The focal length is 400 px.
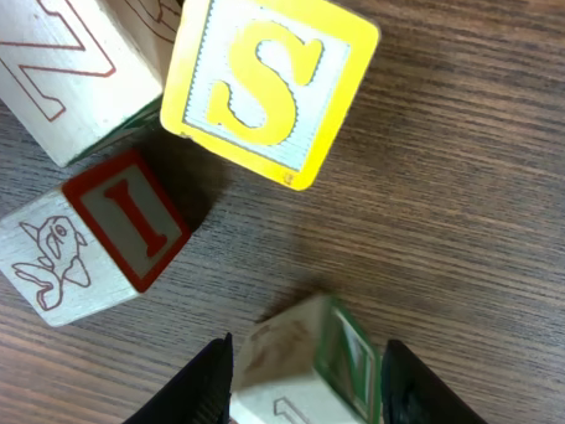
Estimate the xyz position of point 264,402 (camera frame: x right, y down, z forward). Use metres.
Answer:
(-0.004, 0.045, 0.095)

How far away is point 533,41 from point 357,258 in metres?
0.065

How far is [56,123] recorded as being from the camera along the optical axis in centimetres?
7.6

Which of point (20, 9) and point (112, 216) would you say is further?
point (112, 216)

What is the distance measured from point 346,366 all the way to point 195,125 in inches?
2.72

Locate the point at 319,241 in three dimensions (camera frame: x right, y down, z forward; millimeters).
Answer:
(10, 8, 109)

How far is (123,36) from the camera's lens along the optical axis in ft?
0.219

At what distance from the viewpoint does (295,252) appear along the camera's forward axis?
0.113 metres

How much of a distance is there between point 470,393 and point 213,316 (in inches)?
3.32

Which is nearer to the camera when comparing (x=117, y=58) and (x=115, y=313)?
(x=117, y=58)

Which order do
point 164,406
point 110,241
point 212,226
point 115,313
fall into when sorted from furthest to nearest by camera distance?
point 115,313, point 212,226, point 110,241, point 164,406

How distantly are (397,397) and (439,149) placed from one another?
5.5 centimetres

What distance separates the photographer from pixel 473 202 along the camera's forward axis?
0.313 ft

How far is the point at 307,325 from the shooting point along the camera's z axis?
104 mm

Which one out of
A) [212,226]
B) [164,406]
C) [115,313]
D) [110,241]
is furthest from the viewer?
[115,313]

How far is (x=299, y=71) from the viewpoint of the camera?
62 millimetres

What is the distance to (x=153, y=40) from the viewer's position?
7.3cm

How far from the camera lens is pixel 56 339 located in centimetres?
15.1

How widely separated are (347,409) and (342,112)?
68mm

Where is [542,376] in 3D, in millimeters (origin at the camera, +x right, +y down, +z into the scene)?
(77, 49, 113)

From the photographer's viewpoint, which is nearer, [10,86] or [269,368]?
[10,86]

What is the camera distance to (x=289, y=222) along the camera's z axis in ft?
0.357

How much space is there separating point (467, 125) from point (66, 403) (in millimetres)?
181
